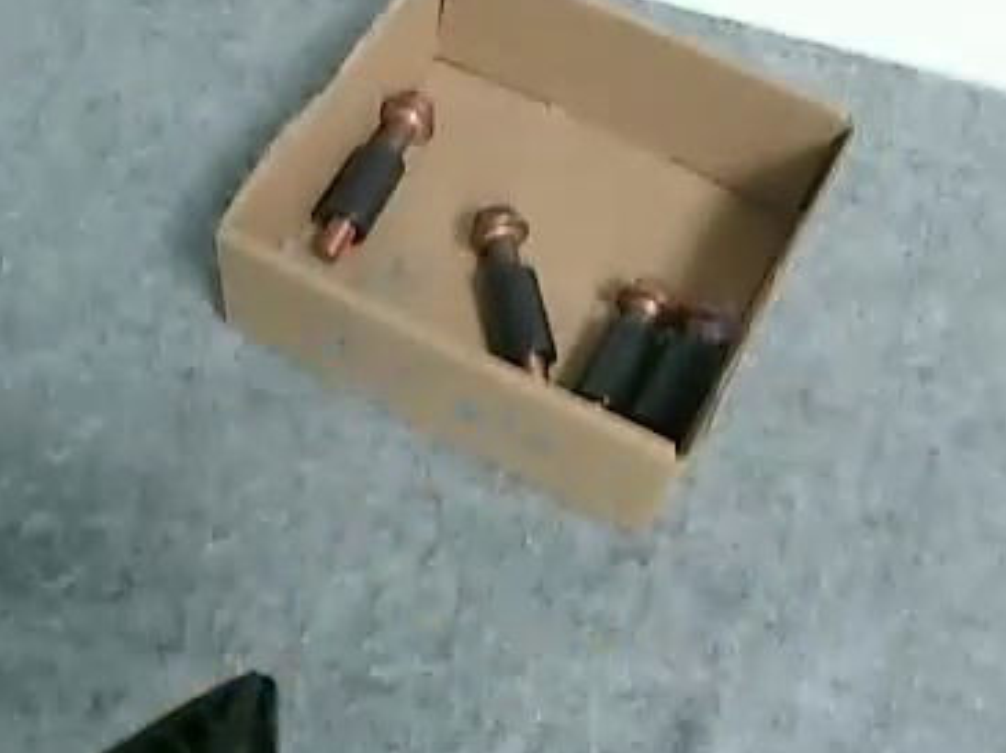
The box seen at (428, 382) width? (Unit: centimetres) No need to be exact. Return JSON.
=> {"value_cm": 16}
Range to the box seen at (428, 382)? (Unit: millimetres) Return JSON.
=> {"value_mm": 372}
